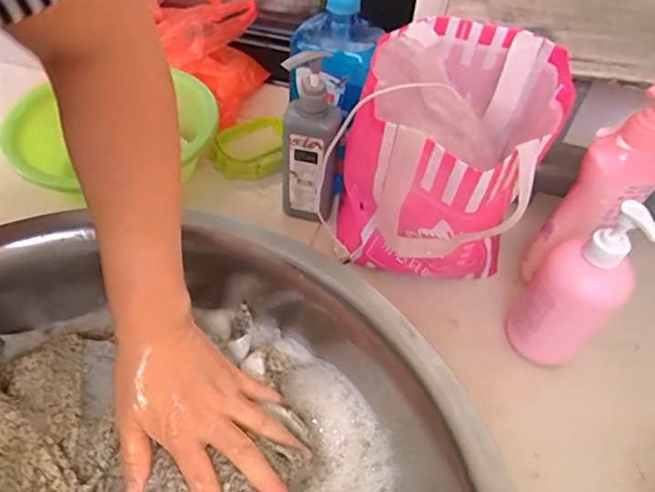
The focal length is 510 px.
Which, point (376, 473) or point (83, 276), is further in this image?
point (83, 276)

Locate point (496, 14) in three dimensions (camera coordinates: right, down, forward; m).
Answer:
(0.161, -0.224, 0.527)

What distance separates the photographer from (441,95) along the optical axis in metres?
0.47

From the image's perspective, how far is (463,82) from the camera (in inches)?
21.93

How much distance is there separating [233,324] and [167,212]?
0.555 ft

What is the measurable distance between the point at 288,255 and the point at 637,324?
0.42 m

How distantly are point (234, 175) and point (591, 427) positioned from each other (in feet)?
1.69

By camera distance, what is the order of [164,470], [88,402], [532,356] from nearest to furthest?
[164,470] → [88,402] → [532,356]

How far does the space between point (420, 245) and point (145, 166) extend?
10.76 inches

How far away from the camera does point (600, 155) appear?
495 millimetres

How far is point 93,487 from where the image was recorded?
371 mm

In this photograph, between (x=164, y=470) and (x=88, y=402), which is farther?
(x=88, y=402)

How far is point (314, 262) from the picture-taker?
434 millimetres

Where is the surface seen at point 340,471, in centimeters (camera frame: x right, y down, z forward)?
(0.9, 17.9, 39.9)

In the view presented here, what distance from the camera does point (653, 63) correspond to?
51.9 centimetres

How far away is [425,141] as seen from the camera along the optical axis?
43.3cm

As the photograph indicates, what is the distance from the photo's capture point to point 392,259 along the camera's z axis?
1.909 ft

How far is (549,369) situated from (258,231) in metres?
0.35

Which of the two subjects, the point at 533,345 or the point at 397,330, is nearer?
the point at 397,330

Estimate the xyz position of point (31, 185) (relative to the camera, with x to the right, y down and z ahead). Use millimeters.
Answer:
(-349, -70, 566)

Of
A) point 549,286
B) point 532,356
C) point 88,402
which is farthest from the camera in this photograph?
point 532,356

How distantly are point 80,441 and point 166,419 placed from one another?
0.08 metres

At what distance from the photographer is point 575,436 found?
503 millimetres
